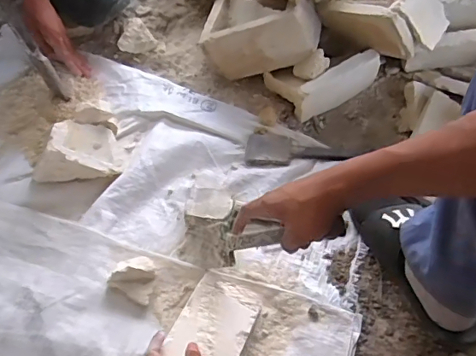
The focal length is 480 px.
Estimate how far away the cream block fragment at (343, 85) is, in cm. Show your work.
Edge pixels: (295, 110), (380, 61)
Physical span ≈ 18.3 cm
Span in the image = √((380 - 295)² + (110 - 61)²) = 98 px
Distance = focal length × physical span / span in the image = 480 × 18.3 / 98 = 89.6 cm
